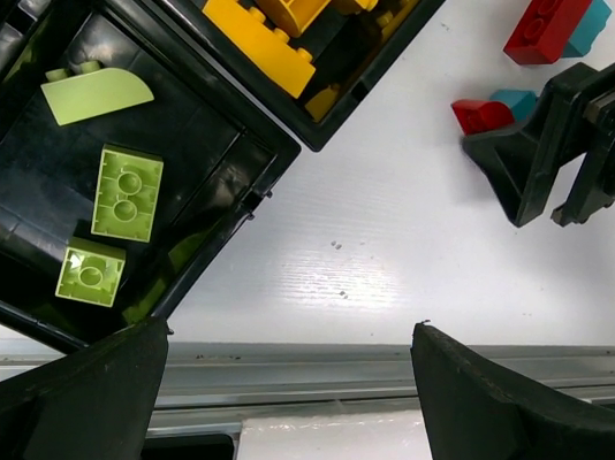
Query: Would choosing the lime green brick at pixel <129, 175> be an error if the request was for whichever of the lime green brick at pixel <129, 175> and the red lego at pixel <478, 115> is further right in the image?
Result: yes
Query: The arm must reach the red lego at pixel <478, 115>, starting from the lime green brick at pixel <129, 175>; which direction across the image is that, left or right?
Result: right
